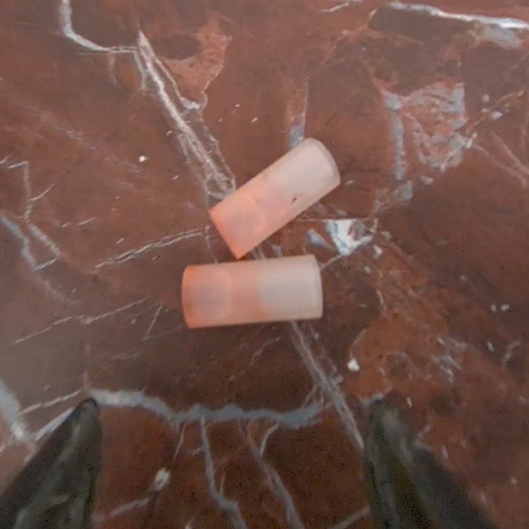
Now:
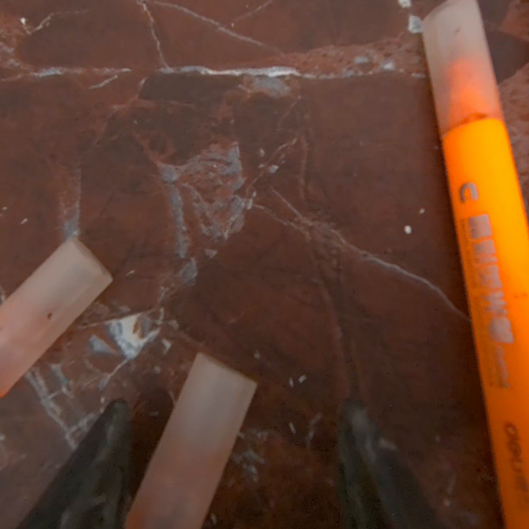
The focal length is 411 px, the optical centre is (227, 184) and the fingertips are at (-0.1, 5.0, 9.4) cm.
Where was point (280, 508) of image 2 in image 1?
[471, 409]
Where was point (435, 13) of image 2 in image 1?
out of view
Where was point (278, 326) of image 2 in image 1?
[486, 257]
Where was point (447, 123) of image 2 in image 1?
out of view
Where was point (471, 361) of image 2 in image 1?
out of view
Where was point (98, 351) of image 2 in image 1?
[315, 243]
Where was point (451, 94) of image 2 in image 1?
out of view
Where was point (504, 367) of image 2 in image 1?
out of view
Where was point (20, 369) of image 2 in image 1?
[258, 239]
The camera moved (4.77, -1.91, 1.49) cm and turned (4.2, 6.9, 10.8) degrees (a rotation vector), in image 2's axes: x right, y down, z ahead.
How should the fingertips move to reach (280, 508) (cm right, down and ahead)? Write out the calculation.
Same point in image 1: (471, 409)
Lens distortion: small
Corrected for the turn = (471, 409) rotated by (-4.2, -6.9, -10.8) degrees = (455, 388)
Disparity in x = 455 - 280 = 175 px
Pixels from centre = 455 - 227 = 228 px
Depth = (focal length * move right - pixels from centre * move ahead) / disparity = (411 * 4.77 - 228 * 1.49) / 175 = (1960.47 - 339.72) / 175 = 1620.75 / 175 = 9.3 cm
Right of the camera ≈ 1.2 cm
Down from the camera ≈ 6.8 cm
From the fingertips = (right, down, depth) - fingertips = (1.2, 6.8, 9.3) - (-0.1, 5.0, 9.4) = (1.3, 1.8, -0.1) cm
Is that point where the fingertips would close? maybe
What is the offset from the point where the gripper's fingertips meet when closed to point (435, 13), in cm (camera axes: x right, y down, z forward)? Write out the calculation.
Same point in image 1: out of view, so can't triangulate
Estimated depth ≈ 11.8 cm
Right of the camera ≈ 6.0 cm
Down from the camera ≈ -4.6 cm
From the fingertips = (right, down, depth) - fingertips = (6.0, -4.6, 11.8) - (-0.1, 5.0, 9.4) = (6.1, -9.6, 2.4) cm
Is that point where the fingertips would close? no
